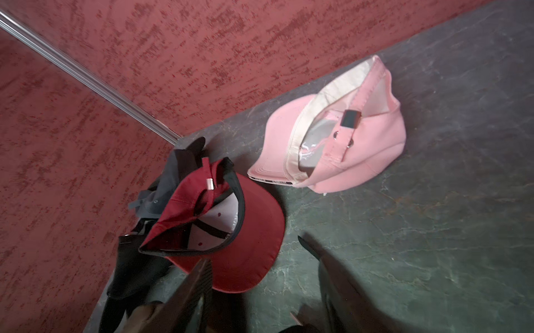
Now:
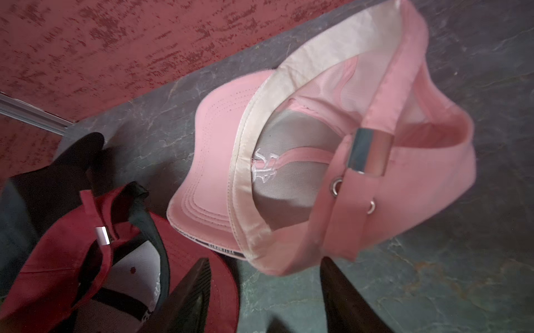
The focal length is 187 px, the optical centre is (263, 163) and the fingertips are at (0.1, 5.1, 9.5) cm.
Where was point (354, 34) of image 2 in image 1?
[361, 73]
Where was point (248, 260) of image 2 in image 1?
[293, 185]
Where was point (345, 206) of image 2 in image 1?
[338, 142]
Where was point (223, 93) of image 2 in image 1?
[285, 109]
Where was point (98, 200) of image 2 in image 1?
[210, 164]
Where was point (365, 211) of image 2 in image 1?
[346, 143]
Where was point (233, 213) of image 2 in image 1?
[286, 171]
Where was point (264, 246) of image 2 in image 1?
[303, 179]
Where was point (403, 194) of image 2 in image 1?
[365, 137]
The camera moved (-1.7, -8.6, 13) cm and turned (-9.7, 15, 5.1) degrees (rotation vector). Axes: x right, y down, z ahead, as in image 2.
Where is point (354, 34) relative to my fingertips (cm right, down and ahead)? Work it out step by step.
Same point in image 1: (361, 73)
Lens distortion: small
Corrected for the turn = (361, 73) rotated by (9.7, -15, -5.1) degrees = (302, 35)
Parallax in x = 302 - 354 = -52 px
Pixels from centre = 302 - 263 = 39 px
Depth = (focal length · move right - pixels from centre · move ahead) / parallax = (187 · (-1.7) - 39 · 13) / (-52) = (-317.9 - 507) / (-52) = -824.9 / (-52) = 15.9 cm
Right of the camera ≈ 7.7 cm
Down from the camera ≈ -10.2 cm
From the fingertips = (right, down, depth) - fingertips = (7.7, -10.2, 15.9) - (0.1, 5.1, 9.5) = (7.6, -15.3, 6.4) cm
Between the fingers? no
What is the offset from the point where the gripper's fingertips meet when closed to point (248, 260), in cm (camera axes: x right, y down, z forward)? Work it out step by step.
Same point in image 1: (293, 185)
Lens distortion: small
Corrected for the turn = (293, 185) rotated by (9.7, -15, -5.1) degrees = (244, 153)
Parallax in y = 153 - 260 = -107 px
Pixels from centre = 153 - 163 = -10 px
Depth = (focal length · move down - pixels from centre · move ahead) / parallax = (187 · (-8.6) - (-10) · 13) / (-107) = (-1608.2 - (-130)) / (-107) = -1478.2 / (-107) = 13.8 cm
Right of the camera ≈ -1.1 cm
Down from the camera ≈ 6.7 cm
From the fingertips = (right, down, depth) - fingertips = (-1.1, 6.7, 13.8) - (0.1, 5.1, 9.5) = (-1.2, 1.6, 4.3) cm
Between the fingers? no
